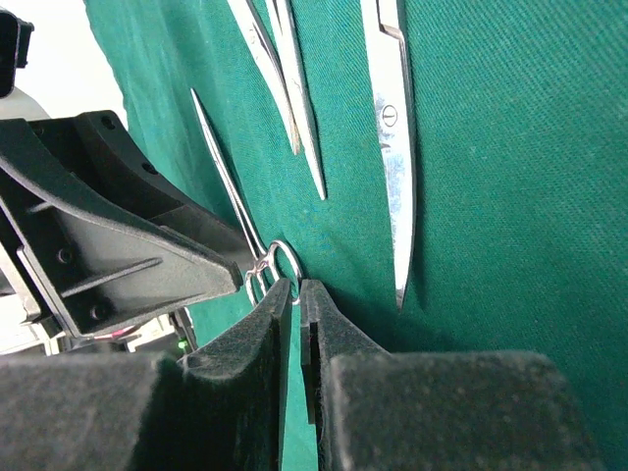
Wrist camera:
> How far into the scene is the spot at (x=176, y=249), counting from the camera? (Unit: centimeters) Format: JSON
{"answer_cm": 16.3}
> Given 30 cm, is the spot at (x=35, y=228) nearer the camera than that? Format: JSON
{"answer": true}
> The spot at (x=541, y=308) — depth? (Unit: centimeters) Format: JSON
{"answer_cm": 7.1}
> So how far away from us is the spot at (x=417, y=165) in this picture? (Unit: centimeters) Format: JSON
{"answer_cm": 8.7}
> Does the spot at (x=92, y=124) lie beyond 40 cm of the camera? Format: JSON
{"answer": false}
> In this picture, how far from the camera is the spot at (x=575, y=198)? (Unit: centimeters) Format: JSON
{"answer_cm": 6.0}
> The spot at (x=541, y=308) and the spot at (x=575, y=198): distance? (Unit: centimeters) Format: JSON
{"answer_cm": 2.2}
